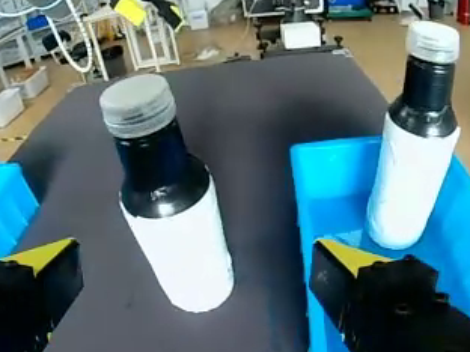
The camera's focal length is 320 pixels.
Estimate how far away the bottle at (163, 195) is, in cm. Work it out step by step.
True size ≈ 6.0 cm
Endpoints: (120, 205), (213, 184)
Size in the image = √((213 - 120)² + (205 - 184)²) = 95 px
Distance from the camera = focal length × true size / size in the image = 320 × 6.0 / 95 = 20.2 cm
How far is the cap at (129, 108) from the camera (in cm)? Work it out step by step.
True size ≈ 3.9 cm
Endpoints: (104, 117), (173, 94)
Size in the image = √((173 - 104)² + (117 - 94)²) = 73 px
Distance from the camera = focal length × true size / size in the image = 320 × 3.9 / 73 = 17.1 cm
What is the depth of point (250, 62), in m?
0.69
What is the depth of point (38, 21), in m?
3.83
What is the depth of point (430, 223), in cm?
26.4
